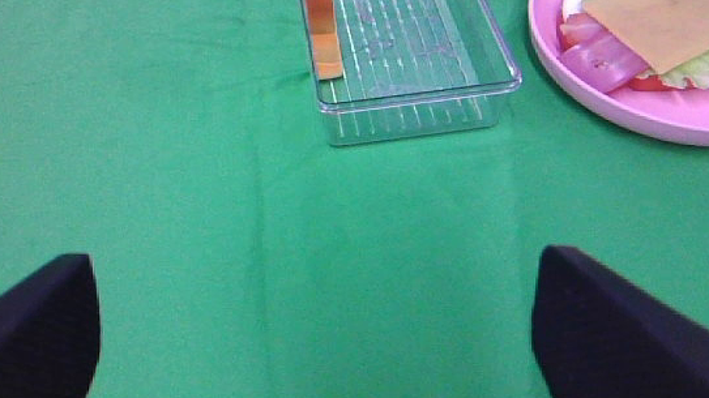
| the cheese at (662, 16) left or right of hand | right |
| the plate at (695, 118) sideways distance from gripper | 0.26 meters right |
